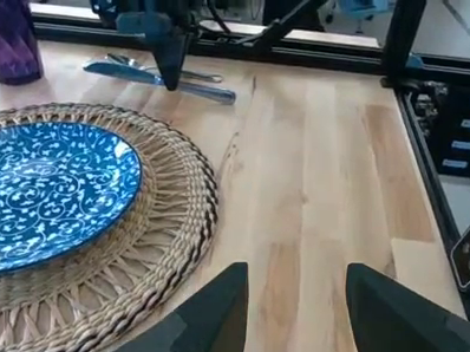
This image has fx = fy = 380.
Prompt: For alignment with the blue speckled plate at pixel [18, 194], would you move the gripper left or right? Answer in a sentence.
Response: In the photo, the blue speckled plate is found to the left of the gripper.

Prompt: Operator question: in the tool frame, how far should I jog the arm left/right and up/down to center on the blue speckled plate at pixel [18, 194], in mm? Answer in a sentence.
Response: In gripper coordinates, pointing the fingers straight at the blue speckled plate at pixel [18, 194] calls for a shift of 252 mm to the left and 52 mm down.

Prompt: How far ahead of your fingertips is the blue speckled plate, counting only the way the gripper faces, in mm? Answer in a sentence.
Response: The axial distance from the jaws to the blue speckled plate is 263 mm.

